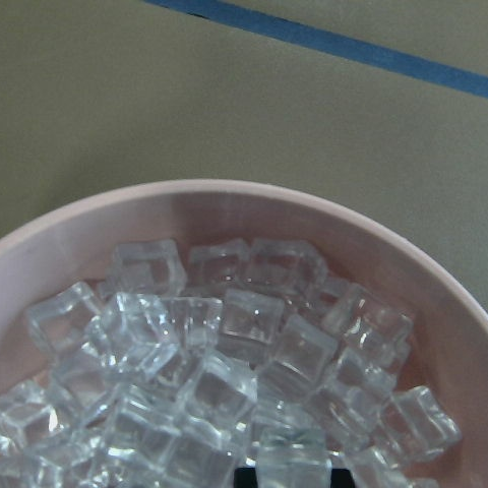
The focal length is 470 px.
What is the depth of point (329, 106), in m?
0.228
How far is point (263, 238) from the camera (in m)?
0.177
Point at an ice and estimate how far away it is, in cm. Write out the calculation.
Pixel: (252, 314)
Opposite edges: (239, 359), (256, 293)
Apparent size = √((256 − 239)² + (359 − 293)²) = 68 px
Actual size ≈ 2.5 cm
Distance = focal length × actual size ÷ apparent size = 470 × 2.5 ÷ 68 = 17.3 cm
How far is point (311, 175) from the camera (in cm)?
22.8
